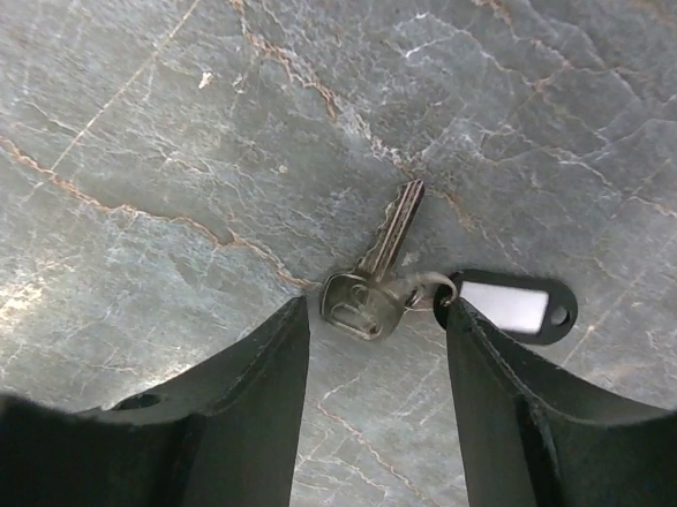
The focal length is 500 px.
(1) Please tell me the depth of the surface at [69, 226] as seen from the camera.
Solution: 0.138 metres
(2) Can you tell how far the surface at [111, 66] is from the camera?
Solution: 0.116 metres
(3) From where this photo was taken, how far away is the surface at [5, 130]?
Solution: 0.124 metres
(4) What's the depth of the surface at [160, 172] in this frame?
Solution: 0.130 metres
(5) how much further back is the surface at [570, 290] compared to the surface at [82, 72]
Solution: 0.038 metres
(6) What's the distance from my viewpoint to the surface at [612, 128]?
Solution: 0.127 metres
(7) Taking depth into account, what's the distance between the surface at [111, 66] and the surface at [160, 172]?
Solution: 0.026 metres
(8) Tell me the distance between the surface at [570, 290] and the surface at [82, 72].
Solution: 0.148 metres
